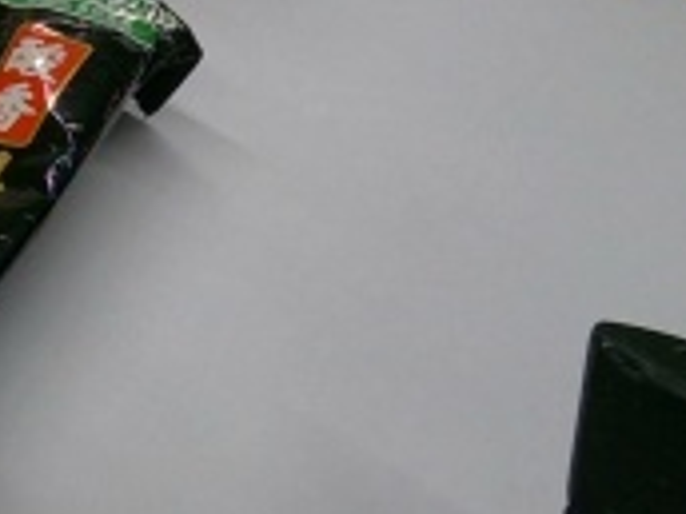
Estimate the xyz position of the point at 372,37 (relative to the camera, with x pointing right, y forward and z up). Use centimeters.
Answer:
(0.8, 29.3, 7.1)

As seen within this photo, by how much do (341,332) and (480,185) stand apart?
0.08 metres

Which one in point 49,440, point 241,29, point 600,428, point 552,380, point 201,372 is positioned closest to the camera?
point 600,428

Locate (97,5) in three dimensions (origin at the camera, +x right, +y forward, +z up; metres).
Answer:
(-0.053, 0.185, 0.055)

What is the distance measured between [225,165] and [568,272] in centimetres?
9.0

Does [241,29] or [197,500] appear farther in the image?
[241,29]

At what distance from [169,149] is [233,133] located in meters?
0.02

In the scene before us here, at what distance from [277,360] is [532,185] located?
0.11m

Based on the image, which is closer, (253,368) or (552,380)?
(253,368)

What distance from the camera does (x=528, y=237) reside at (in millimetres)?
238

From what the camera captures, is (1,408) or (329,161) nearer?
(1,408)

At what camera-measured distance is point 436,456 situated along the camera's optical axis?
0.560ft

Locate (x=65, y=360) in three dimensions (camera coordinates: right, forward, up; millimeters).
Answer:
(-52, 155, -19)

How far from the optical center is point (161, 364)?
0.16 metres

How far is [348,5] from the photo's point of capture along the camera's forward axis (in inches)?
11.97

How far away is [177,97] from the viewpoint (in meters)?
0.23

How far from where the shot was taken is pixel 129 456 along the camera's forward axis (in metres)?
0.14

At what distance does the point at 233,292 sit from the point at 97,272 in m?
0.03

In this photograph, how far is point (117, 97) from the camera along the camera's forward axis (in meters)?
0.17

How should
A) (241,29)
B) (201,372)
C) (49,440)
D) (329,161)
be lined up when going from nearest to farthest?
(49,440) < (201,372) < (329,161) < (241,29)

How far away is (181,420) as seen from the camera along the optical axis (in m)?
0.15

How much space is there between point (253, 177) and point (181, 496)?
0.10 metres

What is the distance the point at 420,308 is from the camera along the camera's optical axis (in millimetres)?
201
